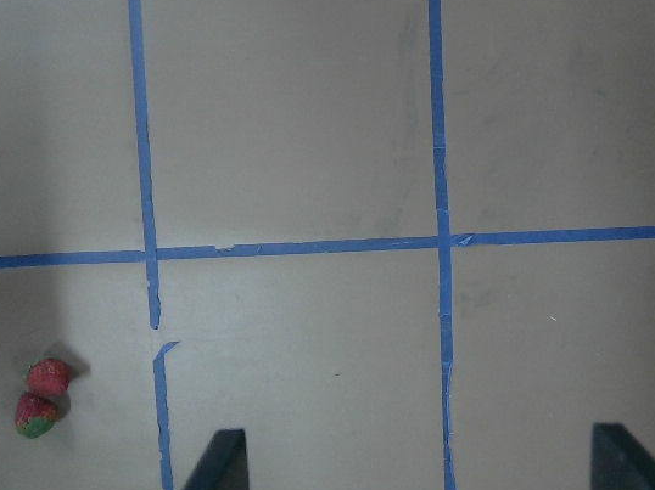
What's the camera depth reading for the red strawberry at pixel column 37, row 416?
[a] 10 cm [b] 46 cm [c] 28 cm [d] 17 cm
-> [b] 46 cm
With respect to the gripper, is the red strawberry at pixel column 37, row 416 located on the left or on the right?
[a] right [b] left
-> [b] left
